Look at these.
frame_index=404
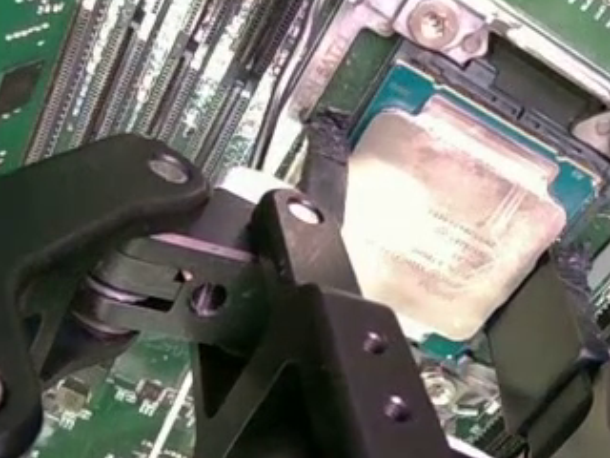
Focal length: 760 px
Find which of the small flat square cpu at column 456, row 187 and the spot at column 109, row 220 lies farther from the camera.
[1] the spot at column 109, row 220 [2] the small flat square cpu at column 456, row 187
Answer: [2]
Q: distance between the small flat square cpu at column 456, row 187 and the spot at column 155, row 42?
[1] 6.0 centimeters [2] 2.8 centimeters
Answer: [1]
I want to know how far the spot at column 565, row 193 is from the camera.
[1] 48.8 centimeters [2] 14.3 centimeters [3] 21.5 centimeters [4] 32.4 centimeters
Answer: [2]
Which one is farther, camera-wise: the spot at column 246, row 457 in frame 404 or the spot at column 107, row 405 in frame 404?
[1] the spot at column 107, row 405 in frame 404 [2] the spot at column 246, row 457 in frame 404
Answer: [1]
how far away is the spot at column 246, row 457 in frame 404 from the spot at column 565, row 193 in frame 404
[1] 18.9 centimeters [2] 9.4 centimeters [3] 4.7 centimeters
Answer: [2]
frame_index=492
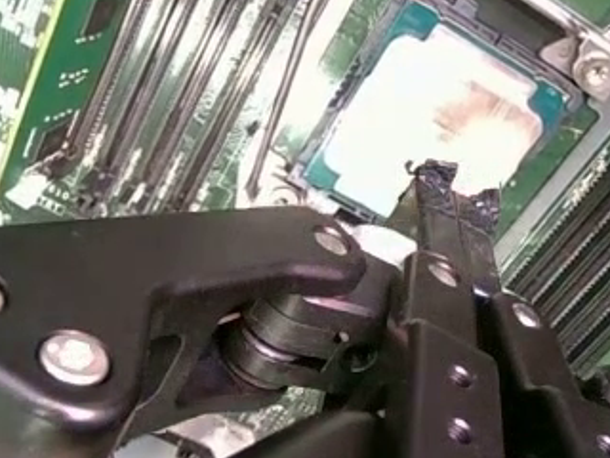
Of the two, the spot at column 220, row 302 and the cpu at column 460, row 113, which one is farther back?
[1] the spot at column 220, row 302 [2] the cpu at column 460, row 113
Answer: [2]
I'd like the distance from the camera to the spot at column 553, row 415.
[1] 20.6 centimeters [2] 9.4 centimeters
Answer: [2]
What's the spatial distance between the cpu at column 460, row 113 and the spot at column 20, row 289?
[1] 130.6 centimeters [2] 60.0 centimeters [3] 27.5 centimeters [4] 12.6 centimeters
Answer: [4]
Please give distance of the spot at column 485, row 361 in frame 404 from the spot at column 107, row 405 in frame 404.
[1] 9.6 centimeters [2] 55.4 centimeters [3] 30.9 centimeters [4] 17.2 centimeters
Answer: [1]
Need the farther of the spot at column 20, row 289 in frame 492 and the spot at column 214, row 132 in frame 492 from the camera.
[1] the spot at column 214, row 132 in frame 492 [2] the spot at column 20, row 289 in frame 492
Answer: [1]
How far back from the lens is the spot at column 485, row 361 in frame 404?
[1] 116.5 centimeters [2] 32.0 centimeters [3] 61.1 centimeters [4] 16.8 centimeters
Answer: [4]
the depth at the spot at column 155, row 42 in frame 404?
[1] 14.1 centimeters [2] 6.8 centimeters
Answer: [1]
